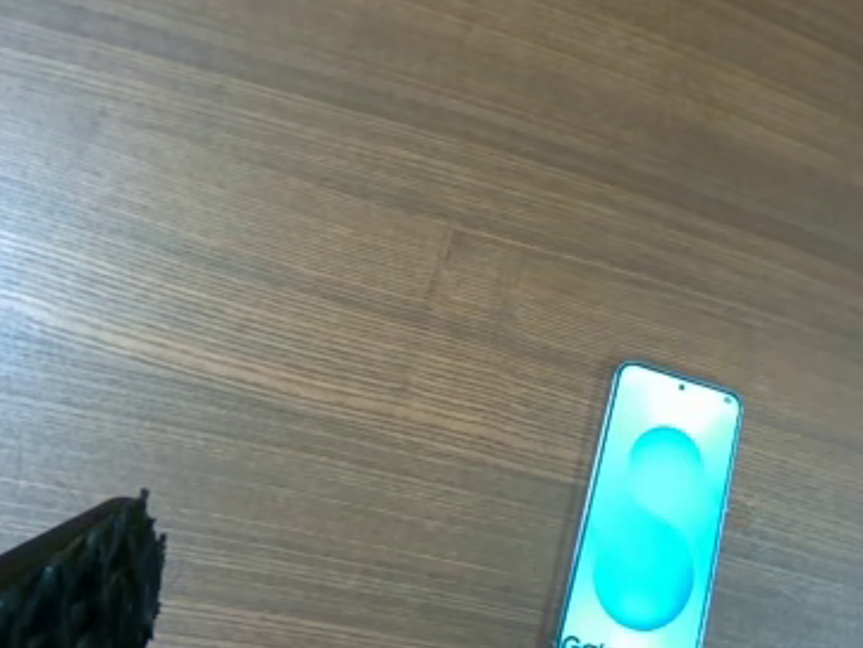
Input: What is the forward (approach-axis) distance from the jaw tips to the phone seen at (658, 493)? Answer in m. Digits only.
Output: 0.219
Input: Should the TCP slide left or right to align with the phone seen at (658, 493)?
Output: right
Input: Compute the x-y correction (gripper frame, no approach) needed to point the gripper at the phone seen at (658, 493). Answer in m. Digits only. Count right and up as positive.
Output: (0.060, -0.190)
